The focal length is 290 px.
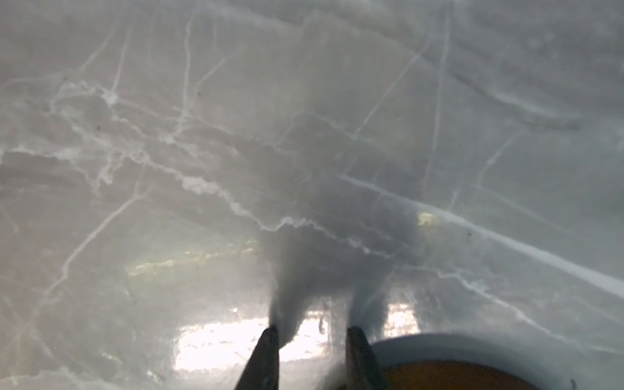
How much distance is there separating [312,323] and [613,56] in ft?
0.356

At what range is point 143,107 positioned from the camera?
82 millimetres

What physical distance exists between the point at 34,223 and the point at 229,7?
0.091 m

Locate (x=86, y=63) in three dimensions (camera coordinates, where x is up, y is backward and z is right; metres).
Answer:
(0.035, -0.080, -0.063)

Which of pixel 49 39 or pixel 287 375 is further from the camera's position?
pixel 287 375

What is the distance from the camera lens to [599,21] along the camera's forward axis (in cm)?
6.7

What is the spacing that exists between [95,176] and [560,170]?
0.136 m

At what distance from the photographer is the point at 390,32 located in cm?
7.1

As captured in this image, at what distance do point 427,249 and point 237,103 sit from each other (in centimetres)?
6.9

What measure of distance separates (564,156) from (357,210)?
0.058 m

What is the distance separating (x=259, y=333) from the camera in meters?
0.102

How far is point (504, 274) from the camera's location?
88mm

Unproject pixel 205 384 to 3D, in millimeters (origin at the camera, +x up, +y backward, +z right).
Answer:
(-65, -110, -39)

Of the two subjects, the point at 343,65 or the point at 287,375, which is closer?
the point at 343,65

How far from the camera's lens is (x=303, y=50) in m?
0.074

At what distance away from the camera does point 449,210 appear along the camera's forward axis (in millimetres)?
83

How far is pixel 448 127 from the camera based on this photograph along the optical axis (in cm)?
7.7

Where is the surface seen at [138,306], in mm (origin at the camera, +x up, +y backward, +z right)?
(-36, -103, -60)

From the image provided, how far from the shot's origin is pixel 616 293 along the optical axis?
0.087 metres

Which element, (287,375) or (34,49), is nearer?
(34,49)
